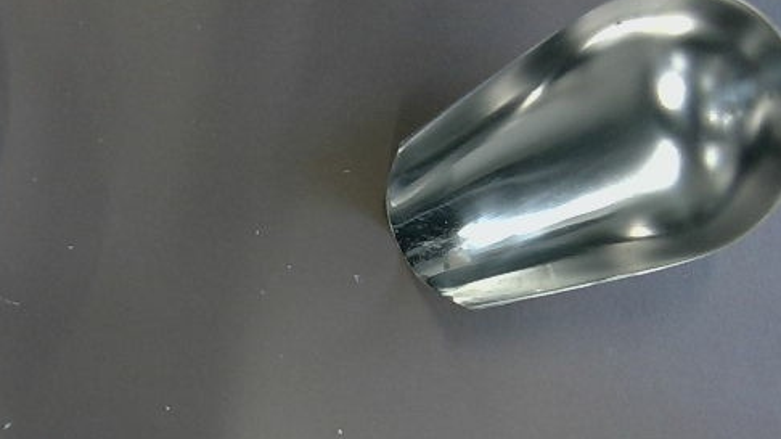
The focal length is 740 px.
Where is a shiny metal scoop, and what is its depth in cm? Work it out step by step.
Pixel: (633, 143)
Edge pixels: (577, 19), (660, 268)
Size in the image = √((660 − 577)² + (268 − 19)²) = 262 px
True size ≈ 9.8 cm
Distance = focal length × true size / size in the image = 740 × 9.8 / 262 = 27.7 cm
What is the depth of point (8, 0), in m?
0.294
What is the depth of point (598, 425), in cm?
30.6
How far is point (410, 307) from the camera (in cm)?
30.2
